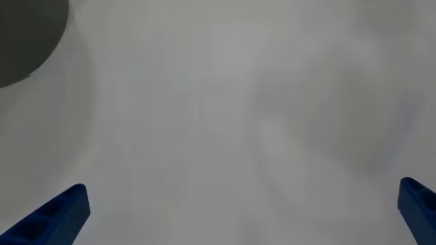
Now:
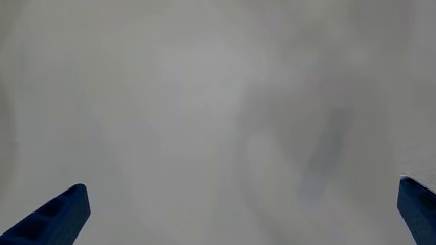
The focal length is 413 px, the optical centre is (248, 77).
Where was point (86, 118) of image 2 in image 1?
[161, 85]
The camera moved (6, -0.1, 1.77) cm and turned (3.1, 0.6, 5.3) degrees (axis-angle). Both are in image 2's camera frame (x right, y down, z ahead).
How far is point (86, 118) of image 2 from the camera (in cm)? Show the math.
Match in image 1: (161, 85)
Lens distortion: small
Without the rotation = (161, 85) rotated by (-3.1, -0.6, -5.3) degrees = (158, 116)
Parallax in x = 158 − 86 = 72 px
Pixels from centre = 158 − 248 = -90 px
Depth = (focal length × move right − pixels from centre × move ahead) / parallax = (413 × 6 − (-90) × 1.77) / 72 = (2478 − (-159.3)) / 72 = 2637.3 / 72 = 36.6 cm
